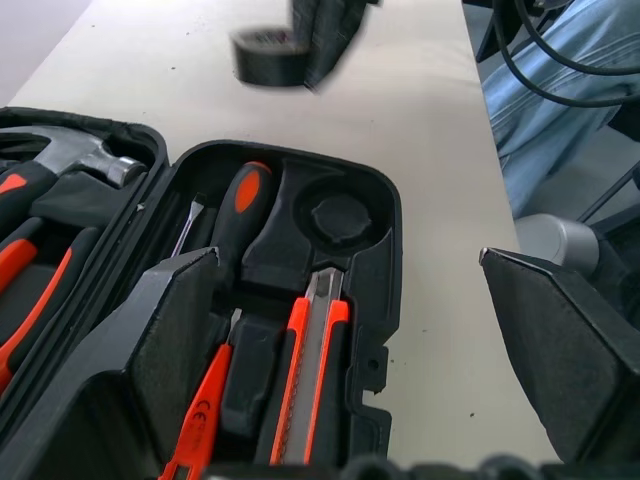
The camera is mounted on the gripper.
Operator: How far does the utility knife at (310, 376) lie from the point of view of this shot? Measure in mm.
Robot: The utility knife at (310, 376) sits 174 millimetres from the camera.
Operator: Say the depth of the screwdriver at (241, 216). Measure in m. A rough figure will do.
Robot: The camera sees the screwdriver at (241, 216) at a depth of 0.22 metres.
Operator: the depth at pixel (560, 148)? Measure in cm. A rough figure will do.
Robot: The depth of pixel (560, 148) is 80 centimetres.
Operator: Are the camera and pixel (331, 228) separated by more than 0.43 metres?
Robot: No
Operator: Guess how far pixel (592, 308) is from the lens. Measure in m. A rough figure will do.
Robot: The distance between the lens and pixel (592, 308) is 0.07 metres.
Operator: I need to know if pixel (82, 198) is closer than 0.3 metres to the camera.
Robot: Yes
